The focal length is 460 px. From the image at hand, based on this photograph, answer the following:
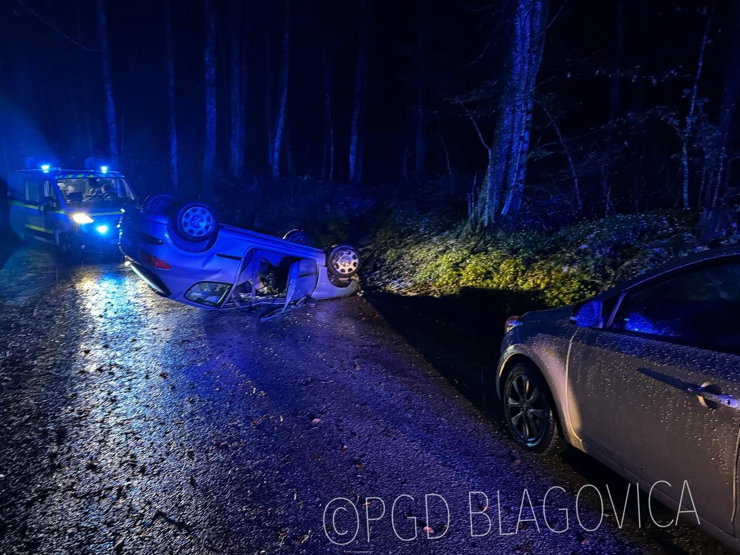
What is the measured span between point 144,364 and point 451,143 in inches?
826

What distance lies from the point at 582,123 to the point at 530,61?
39.6ft

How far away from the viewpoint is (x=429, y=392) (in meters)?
4.82

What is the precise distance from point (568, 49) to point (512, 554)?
1416 centimetres

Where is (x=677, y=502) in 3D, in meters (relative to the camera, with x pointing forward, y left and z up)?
(2.54, -1.67, -1.23)

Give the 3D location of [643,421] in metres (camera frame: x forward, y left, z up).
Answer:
(2.70, -1.58, -0.83)

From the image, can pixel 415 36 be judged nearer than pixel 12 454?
No

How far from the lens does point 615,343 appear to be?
296cm

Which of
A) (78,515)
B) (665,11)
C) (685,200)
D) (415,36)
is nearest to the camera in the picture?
(78,515)

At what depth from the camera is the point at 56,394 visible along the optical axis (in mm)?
4741

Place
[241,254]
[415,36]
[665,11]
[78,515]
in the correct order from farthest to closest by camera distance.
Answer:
[415,36] → [665,11] → [241,254] → [78,515]

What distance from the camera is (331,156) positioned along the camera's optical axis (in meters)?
28.0

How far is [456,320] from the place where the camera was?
735 cm

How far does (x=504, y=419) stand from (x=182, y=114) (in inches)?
1581

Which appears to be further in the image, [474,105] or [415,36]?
[415,36]

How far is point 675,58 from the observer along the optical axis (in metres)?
13.9

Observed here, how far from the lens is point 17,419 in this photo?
4.24 meters

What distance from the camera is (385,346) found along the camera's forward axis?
20.4 ft

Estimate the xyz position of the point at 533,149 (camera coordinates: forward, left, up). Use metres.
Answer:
(9.65, -3.39, 2.64)

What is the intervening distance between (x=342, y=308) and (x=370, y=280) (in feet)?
6.84

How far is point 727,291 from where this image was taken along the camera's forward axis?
3.07 metres

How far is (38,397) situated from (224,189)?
1713 centimetres

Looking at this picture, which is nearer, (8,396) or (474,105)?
(8,396)
